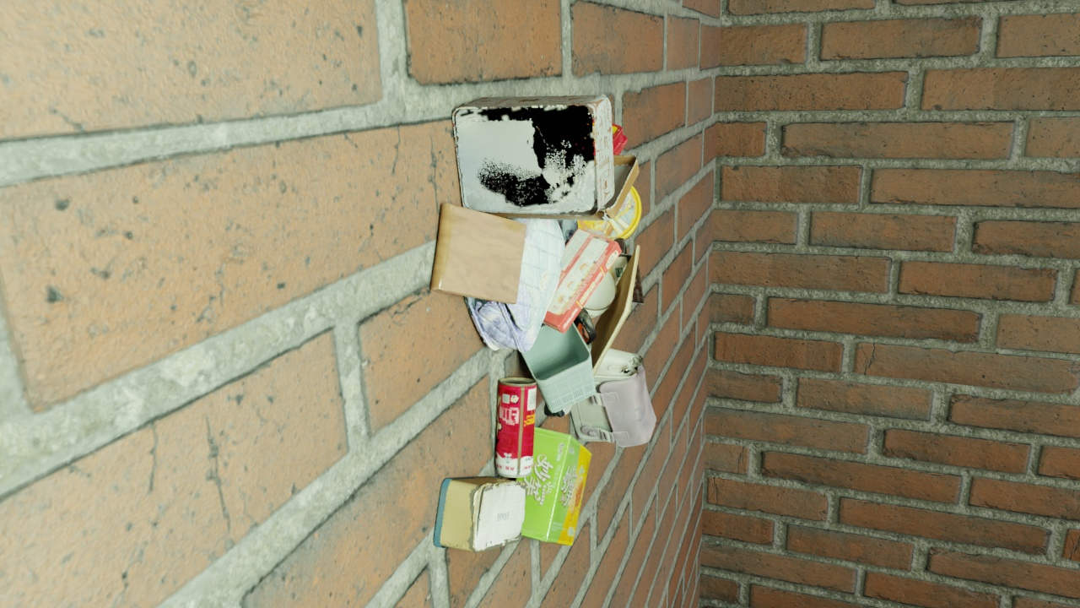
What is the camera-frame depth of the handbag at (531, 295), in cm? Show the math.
Opposite edges: (543, 219), (491, 350)
Actual size across the line of sight ≈ 18.8 cm
Apparent size = sqrt((543 - 491)^2 + (350 - 219)^2) = 141 px
Focal length ≈ 770 px
Distance = focal length * actual size / apparent size = 770 * 18.8 / 141 = 102.7 cm
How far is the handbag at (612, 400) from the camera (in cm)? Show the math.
Opposite edges: (615, 349), (616, 445)
Actual size across the line of sight ≈ 17.4 cm
Apparent size = sqrt((616 - 615)^2 + (445 - 349)^2) = 96 px
Distance = focal length * actual size / apparent size = 770 * 17.4 / 96 = 139.6 cm
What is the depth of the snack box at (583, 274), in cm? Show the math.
Opposite edges: (603, 236), (544, 324)
Actual size across the line of sight ≈ 15.2 cm
Apparent size = sqrt((603 - 544)^2 + (324 - 236)^2) = 106 px
Distance = focal length * actual size / apparent size = 770 * 15.2 / 106 = 110.4 cm
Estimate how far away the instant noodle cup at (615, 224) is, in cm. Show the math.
Opposite edges: (578, 227), (636, 189)
Actual size across the line of sight ≈ 12.4 cm
Apparent size = sqrt((636 - 578)^2 + (227 - 189)^2) = 69 px
Distance = focal length * actual size / apparent size = 770 * 12.4 / 69 = 138.4 cm
